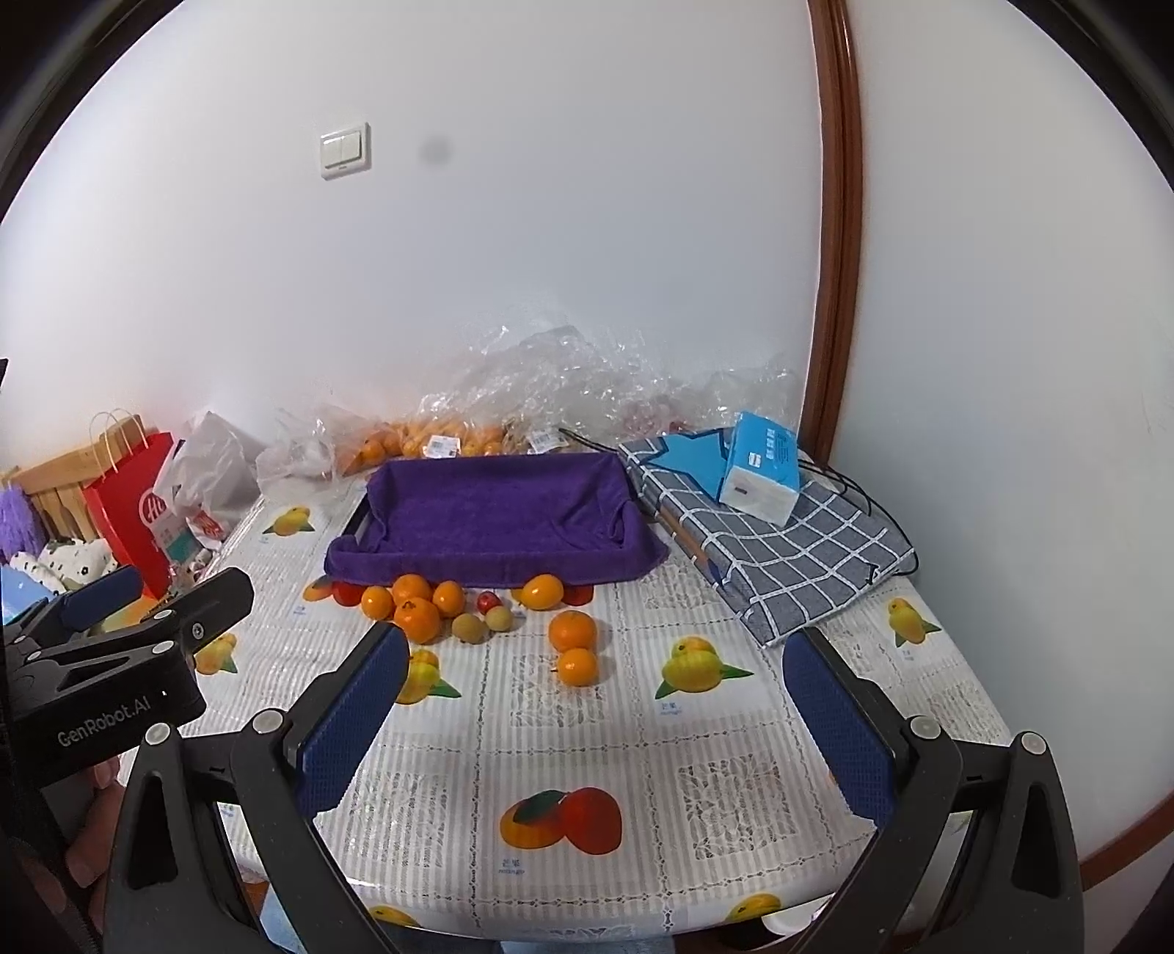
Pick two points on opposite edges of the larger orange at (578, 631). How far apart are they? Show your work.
True size ≈ 4.1 cm
Edge pixels: (548, 631), (596, 631)
Apparent size = 596 - 548 = 48 px
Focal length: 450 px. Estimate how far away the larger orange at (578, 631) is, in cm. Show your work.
Depth = focal length · true size / apparent size = 450 · 4.1 / 48 = 38.4 cm
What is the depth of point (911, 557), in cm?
43.9
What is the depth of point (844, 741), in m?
0.072
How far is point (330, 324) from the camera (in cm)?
62.9
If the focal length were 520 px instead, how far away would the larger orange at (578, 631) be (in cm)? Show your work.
Depth = focal length · true size / apparent size = 520 · 4.1 / 48 = 44.4 cm
